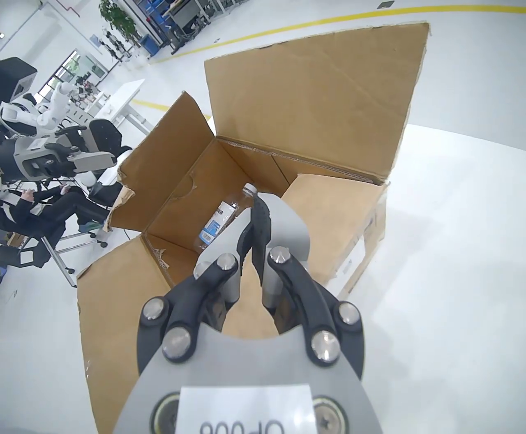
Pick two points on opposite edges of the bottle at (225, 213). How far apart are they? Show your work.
Actual size: about 17.6 cm
Edges: (194, 242), (254, 187)
Size in the image = sqrt((254 - 194)^2 + (242 - 187)^2) = 81 px
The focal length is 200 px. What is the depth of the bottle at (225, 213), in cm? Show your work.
Distance from the camera = focal length * actual size / size in the image = 200 * 17.6 / 81 = 43.5 cm
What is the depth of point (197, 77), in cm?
281.0
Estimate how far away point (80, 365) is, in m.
1.345
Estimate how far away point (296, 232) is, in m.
0.095
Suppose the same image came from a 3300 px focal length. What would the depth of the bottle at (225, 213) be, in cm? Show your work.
Distance from the camera = focal length * actual size / size in the image = 3300 * 17.6 / 81 = 717.0 cm
